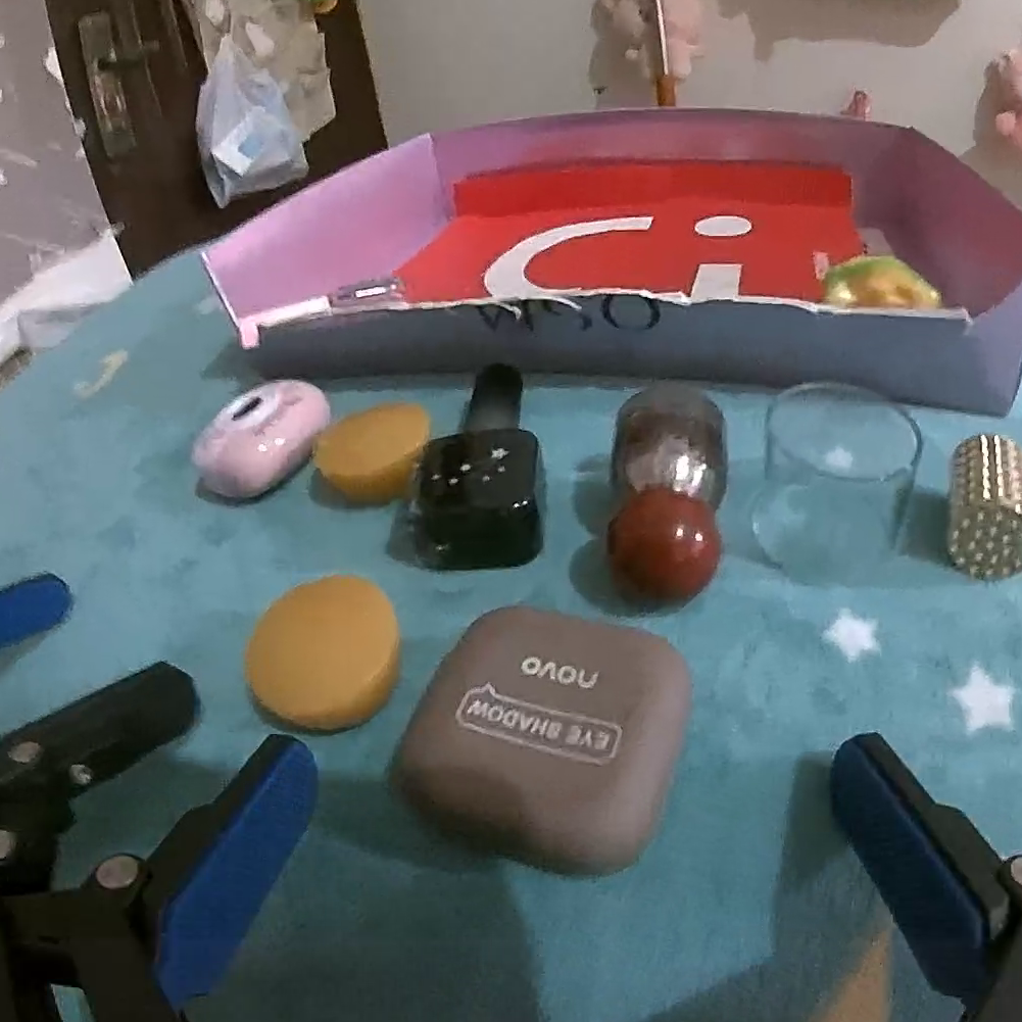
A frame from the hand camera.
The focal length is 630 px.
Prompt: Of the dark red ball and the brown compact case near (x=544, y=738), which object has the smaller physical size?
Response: The dark red ball.

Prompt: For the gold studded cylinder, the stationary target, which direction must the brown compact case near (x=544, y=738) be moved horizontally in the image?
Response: Right.

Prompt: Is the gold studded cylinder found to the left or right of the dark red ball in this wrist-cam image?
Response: Right.

